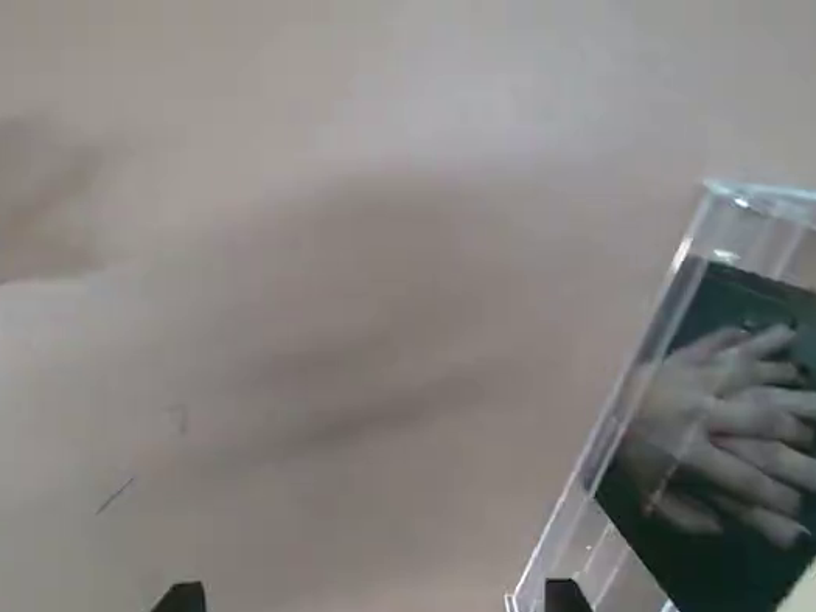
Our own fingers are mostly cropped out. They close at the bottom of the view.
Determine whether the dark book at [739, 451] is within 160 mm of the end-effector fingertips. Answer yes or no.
No.
